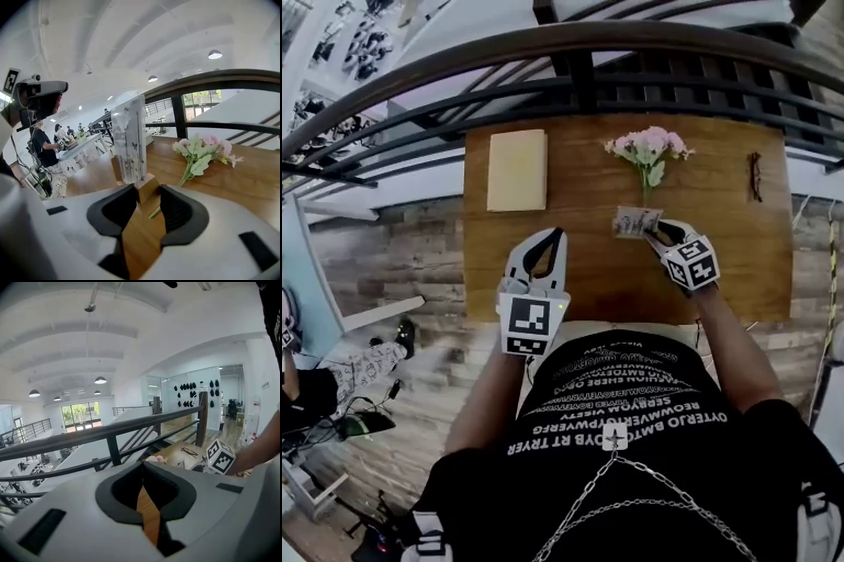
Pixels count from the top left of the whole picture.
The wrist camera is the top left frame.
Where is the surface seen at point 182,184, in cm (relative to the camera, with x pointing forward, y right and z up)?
(17.8, 10.6, -11.3)

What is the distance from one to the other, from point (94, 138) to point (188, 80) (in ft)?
4.79

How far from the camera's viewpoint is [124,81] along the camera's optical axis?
177.69 inches

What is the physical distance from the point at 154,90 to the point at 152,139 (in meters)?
0.29

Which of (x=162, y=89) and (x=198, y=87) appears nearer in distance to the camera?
(x=198, y=87)

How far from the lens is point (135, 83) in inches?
192.78

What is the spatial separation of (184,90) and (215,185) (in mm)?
400

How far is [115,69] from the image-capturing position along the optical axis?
3881mm

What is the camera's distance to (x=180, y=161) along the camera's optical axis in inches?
10.18

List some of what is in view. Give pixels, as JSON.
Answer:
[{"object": "clear card stand", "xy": [128, 137]}]

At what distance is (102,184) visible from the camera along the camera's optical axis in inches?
11.53

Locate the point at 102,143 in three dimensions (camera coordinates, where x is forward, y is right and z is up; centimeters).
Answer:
(157.1, -73.2, -6.6)

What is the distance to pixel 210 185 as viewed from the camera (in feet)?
0.47

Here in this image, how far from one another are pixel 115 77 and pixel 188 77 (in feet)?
17.57

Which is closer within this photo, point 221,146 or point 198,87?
point 221,146

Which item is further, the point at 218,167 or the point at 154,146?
the point at 154,146

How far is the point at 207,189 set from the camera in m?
0.14

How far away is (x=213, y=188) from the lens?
0.14 metres
